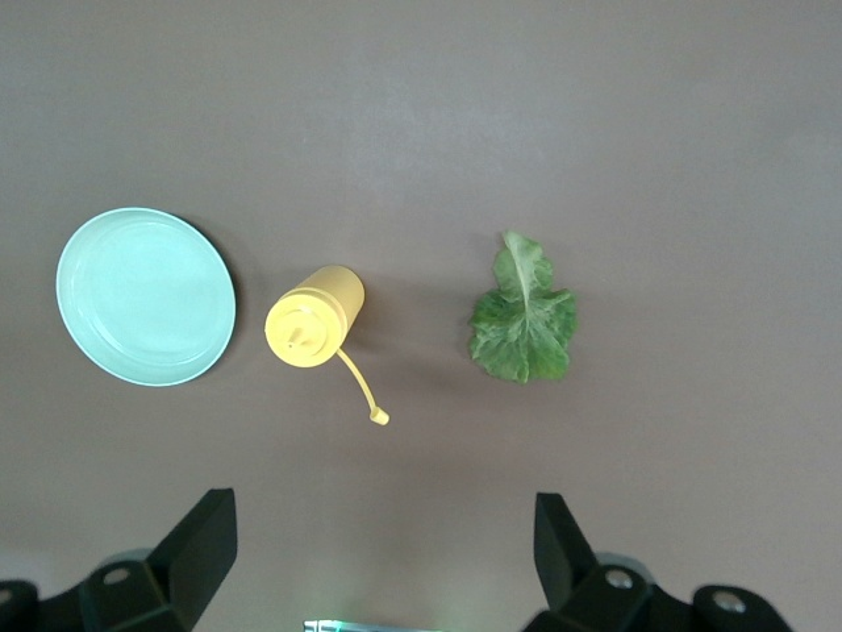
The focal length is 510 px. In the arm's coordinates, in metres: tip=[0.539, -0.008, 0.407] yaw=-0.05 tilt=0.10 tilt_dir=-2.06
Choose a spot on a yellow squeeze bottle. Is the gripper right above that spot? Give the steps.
Yellow squeeze bottle: at (308, 323)
Where the gripper would land: (426, 296)
Error right in the image ≈ -0.087 m
Error up in the image ≈ 0.008 m, ignoring height (the point only appears below the landing spot because of the viewpoint)
Image right, in the arm's axes = (cos(yaw), sin(yaw)) = (cos(-0.05), sin(-0.05)) = (0.999, -0.050)
Image up, in the arm's axes = (-sin(yaw), cos(yaw)) = (0.050, 0.999)
Move = error right × image right + error up × image up = -0.087 × (0.999, -0.050) + 0.008 × (0.050, 0.999) = (-0.087, 0.012) m
Target = tip + move = (0.539, -0.008) + (-0.087, 0.012) = (0.452, 0.004) m
Distance to move = √((-0.087)² + 0.012²) = 0.088 m
Lined up (within 0.02 m)? 0.088 ≥ 0.02, so no
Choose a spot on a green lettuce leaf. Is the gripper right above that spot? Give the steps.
Green lettuce leaf: at (521, 321)
Where the gripper would land: (426, 296)
Error right in the image ≈ 0.102 m
Error up in the image ≈ -0.026 m
Image right, in the arm's axes = (cos(yaw), sin(yaw)) = (cos(-0.05), sin(-0.05)) = (0.999, -0.050)
Image up, in the arm's axes = (-sin(yaw), cos(yaw)) = (0.050, 0.999)
Move = error right × image right + error up × image up = 0.102 × (0.999, -0.050) + (-0.026) × (0.050, 0.999) = (0.101, -0.031) m
Target = tip + move = (0.539, -0.008) + (0.101, -0.031) = (0.640, -0.039) m
Distance to move = √(0.101² + (-0.031)²) = 0.106 m
Lined up (within 0.02 m)? 0.106 ≥ 0.02, so no
